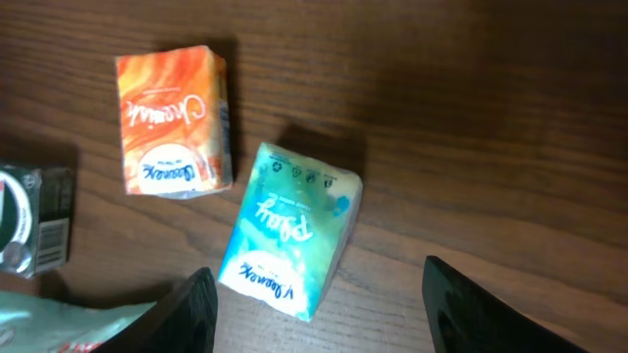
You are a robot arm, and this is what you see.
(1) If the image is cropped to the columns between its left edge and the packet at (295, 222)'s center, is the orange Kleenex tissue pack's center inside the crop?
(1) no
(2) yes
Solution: 2
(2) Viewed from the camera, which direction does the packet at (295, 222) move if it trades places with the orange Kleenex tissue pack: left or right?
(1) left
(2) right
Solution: 1
